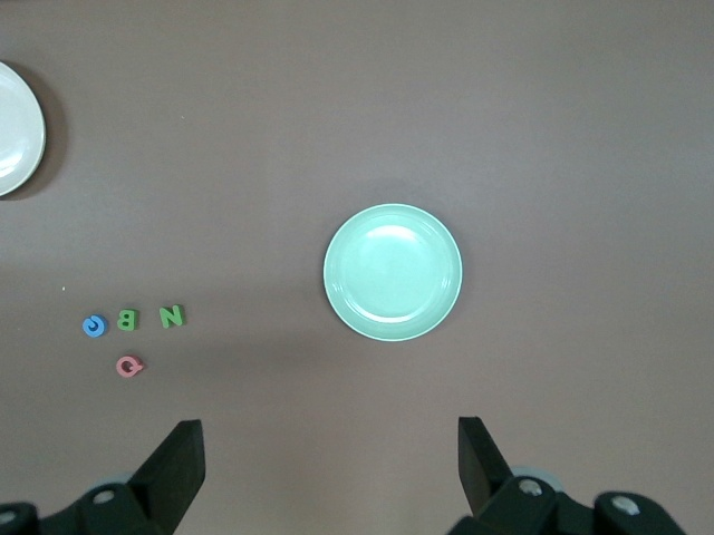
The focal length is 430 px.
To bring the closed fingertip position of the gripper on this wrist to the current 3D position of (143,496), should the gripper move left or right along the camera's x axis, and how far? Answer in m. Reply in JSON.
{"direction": "left", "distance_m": 0.046}

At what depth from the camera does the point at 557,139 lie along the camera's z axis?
624mm

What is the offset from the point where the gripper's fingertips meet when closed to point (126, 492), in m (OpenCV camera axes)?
(-0.047, -0.004, -0.057)

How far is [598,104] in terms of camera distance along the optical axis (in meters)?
0.619

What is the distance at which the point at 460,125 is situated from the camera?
2.042ft

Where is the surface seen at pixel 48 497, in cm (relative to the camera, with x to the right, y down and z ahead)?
(-49.1, 36.1, 67.6)

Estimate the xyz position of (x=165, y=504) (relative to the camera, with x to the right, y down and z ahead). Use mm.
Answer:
(-54, 65, 119)

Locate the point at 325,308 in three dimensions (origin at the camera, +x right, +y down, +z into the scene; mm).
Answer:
(-51, 58, 648)

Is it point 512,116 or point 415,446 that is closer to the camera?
point 512,116

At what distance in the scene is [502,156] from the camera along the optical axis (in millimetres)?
626

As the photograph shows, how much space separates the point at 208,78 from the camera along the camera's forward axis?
615 millimetres

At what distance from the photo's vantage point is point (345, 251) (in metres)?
0.634

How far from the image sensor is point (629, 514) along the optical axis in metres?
0.091

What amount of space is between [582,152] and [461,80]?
0.206 m

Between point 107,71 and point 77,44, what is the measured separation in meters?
0.056

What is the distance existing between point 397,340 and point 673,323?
1.388 ft

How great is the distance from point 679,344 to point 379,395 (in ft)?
1.527

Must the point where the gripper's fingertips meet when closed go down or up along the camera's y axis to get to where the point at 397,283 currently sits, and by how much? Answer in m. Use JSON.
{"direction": "up", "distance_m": 0.038}

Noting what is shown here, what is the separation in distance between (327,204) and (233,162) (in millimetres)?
149

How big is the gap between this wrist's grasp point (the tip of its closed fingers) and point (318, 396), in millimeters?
518

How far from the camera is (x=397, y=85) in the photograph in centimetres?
61.7

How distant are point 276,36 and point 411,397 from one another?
1.860ft

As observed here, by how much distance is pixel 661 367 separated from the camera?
2.155 ft

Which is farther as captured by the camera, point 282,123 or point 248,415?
point 248,415
